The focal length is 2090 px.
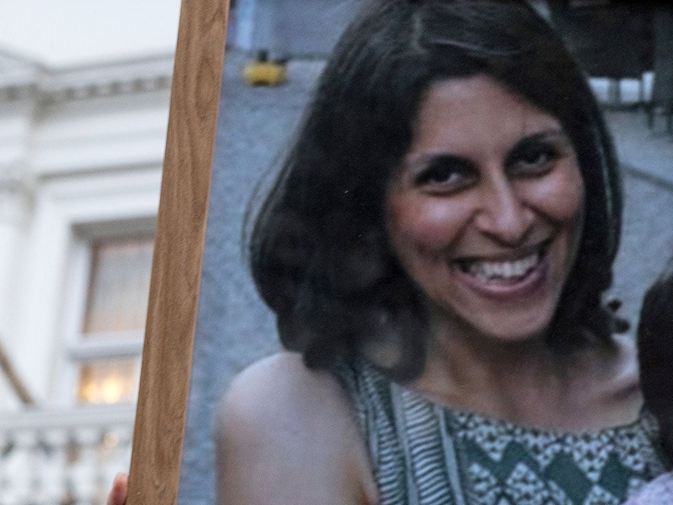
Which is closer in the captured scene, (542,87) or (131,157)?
(542,87)

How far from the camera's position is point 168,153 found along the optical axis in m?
2.85

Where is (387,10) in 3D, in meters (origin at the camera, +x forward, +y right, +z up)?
(2.95, 0.07, 0.34)

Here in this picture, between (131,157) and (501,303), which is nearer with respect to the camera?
(501,303)

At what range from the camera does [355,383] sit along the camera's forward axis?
2888 millimetres

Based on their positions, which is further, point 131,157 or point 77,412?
point 131,157

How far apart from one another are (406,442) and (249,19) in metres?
0.63

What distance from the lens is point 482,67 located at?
2949 mm

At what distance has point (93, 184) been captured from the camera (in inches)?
510

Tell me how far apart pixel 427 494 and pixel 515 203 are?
1.41 feet

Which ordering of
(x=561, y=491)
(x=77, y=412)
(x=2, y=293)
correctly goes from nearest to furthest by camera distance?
(x=561, y=491)
(x=77, y=412)
(x=2, y=293)

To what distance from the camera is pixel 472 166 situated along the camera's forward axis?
2957mm

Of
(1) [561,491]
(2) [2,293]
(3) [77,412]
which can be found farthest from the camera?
(2) [2,293]

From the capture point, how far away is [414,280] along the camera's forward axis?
292cm

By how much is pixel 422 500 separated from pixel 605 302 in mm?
373

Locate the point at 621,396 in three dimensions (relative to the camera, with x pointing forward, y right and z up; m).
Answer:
(2.84, 0.38, -0.19)

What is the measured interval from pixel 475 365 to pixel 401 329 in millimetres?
114

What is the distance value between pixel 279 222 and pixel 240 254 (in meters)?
0.07

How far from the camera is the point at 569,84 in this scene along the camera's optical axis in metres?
2.95

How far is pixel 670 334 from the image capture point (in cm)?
283

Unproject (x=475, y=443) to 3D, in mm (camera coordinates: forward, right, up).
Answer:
(2863, 189, -260)

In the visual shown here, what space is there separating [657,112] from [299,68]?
500 mm

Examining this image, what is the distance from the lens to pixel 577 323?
114 inches
